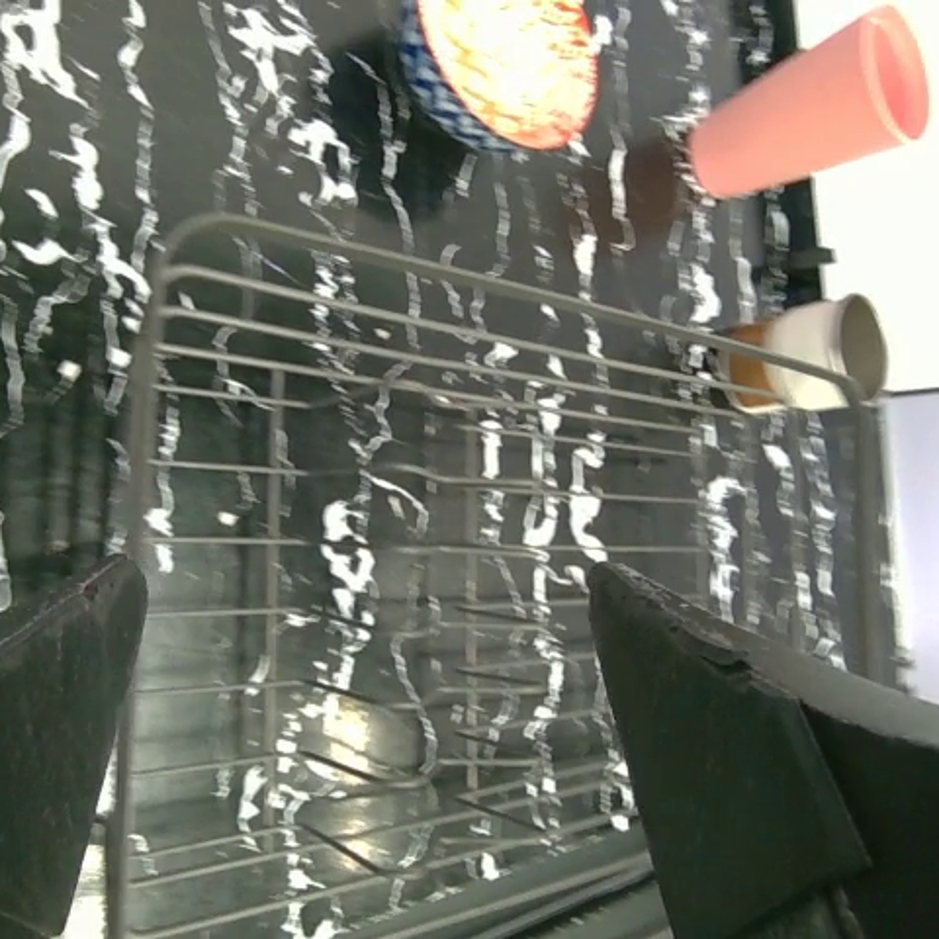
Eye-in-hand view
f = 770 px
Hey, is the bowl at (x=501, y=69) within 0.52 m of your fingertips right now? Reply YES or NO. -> YES
